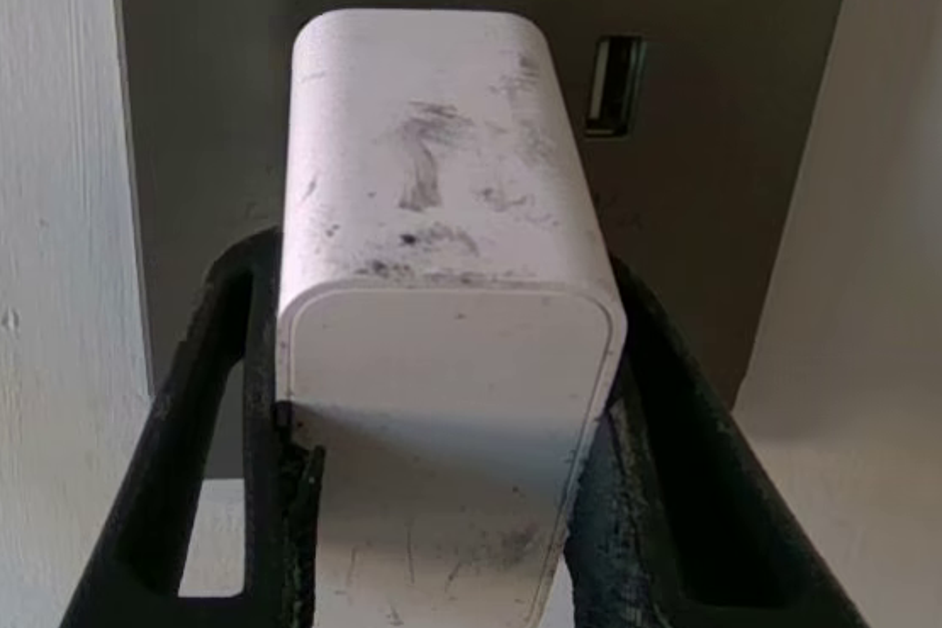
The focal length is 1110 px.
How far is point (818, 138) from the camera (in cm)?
15.1
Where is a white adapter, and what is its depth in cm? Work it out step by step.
Position in the image: (447, 285)
Edges: (278, 321), (624, 339)
Size in the image = √((624 − 278)² + (339 − 321)²) = 346 px
Actual size ≈ 2.9 cm
Depth = focal length × actual size ÷ size in the image = 1110 × 2.9 ÷ 346 = 9.3 cm
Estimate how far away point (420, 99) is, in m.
0.107
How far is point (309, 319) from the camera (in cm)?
9.2
